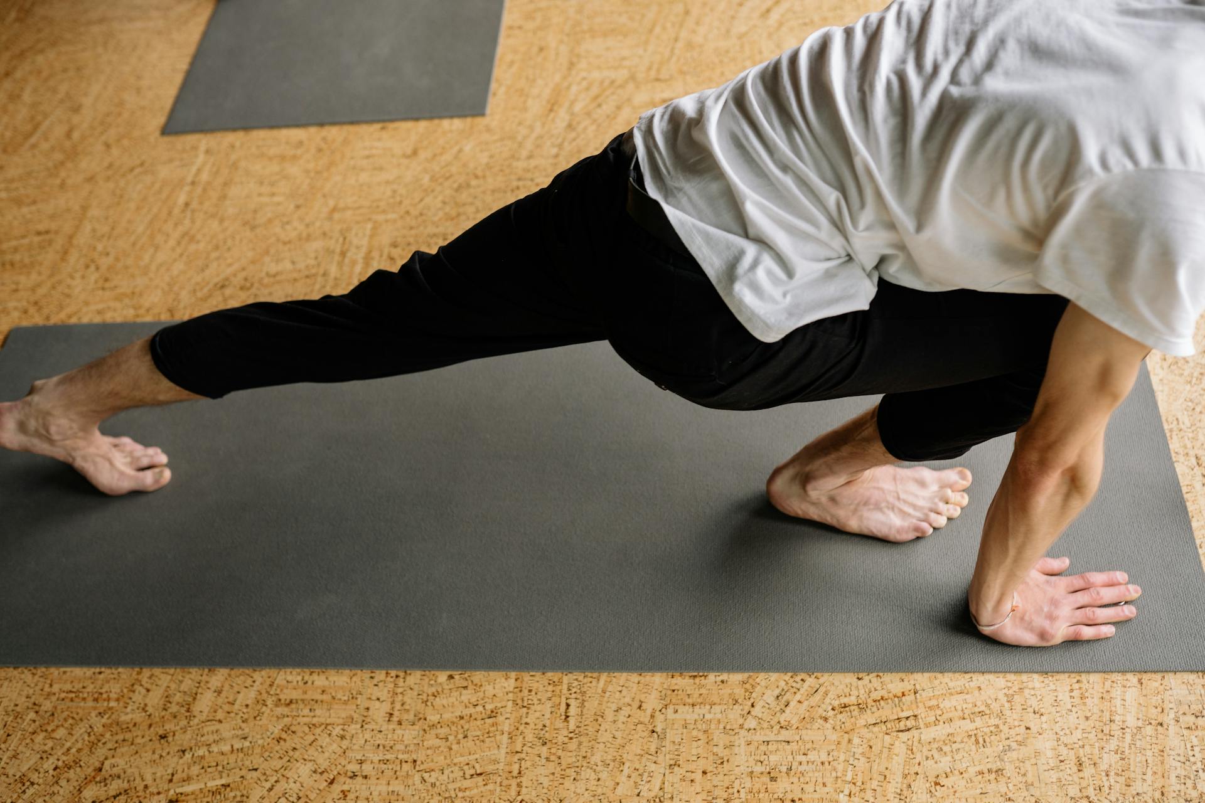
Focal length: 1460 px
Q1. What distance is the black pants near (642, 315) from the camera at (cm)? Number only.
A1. 150

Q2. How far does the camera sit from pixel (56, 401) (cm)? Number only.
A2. 199

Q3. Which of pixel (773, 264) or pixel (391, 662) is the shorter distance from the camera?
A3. pixel (773, 264)

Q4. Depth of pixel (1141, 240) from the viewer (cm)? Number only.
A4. 126

